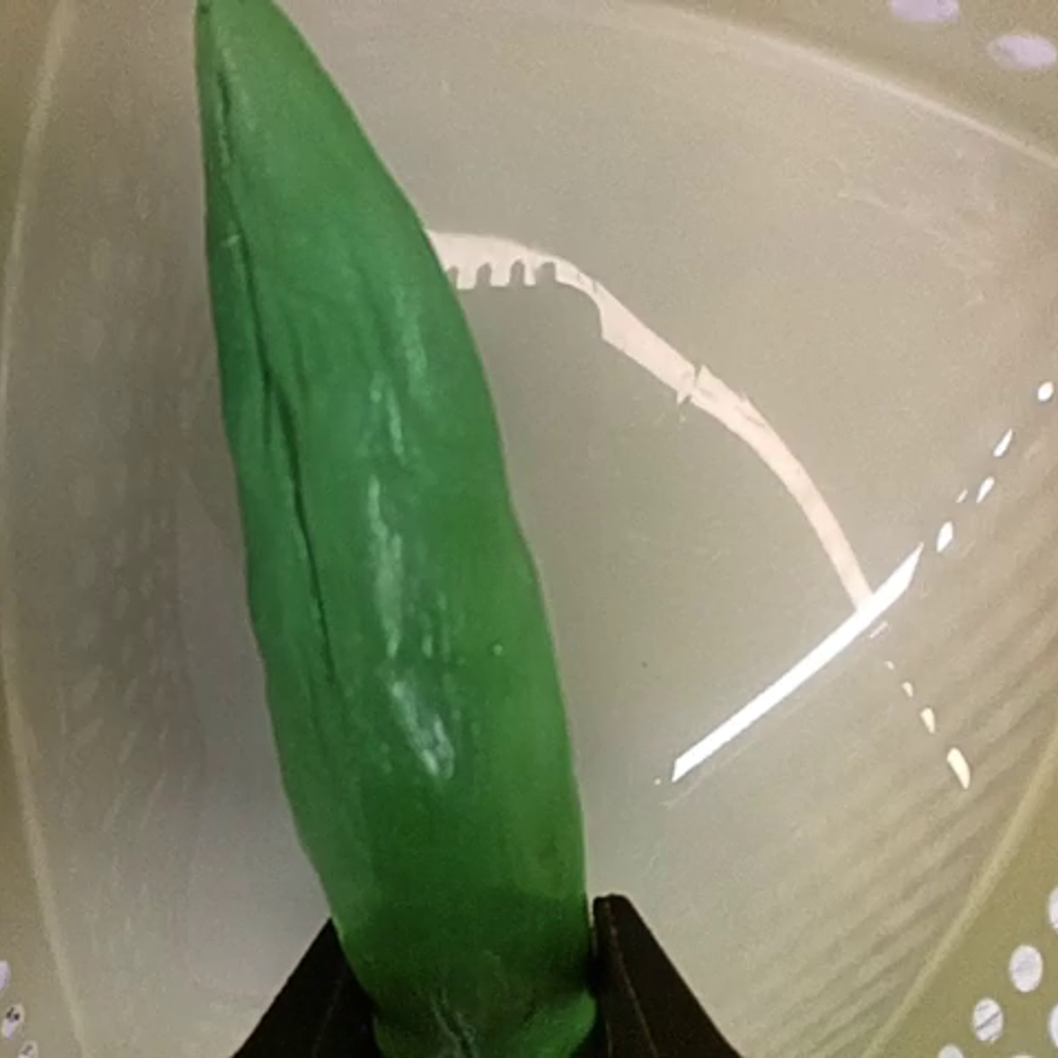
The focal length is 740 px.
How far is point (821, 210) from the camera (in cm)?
8.2
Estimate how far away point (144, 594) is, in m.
0.10
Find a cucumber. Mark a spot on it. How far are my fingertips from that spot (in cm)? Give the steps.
Where the fingertips would meet: pixel (485, 930), depth ~ 9.3 cm
Cucumber: pixel (404, 638), depth ~ 5.7 cm
Ahead = object depth - fingertip depth = 5.7 - 9.3 = -3.6 cm
Right of the fingertips ~ -0.7 cm
Down from the fingertips ~ -4.6 cm
Straight-line distance = sqrt(ahead**2 + right**2 + down**2) = sqrt((-3.6)**2 + (-0.7)**2 + (-4.6)**2) = 5.9 cm
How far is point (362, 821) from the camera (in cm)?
6.0
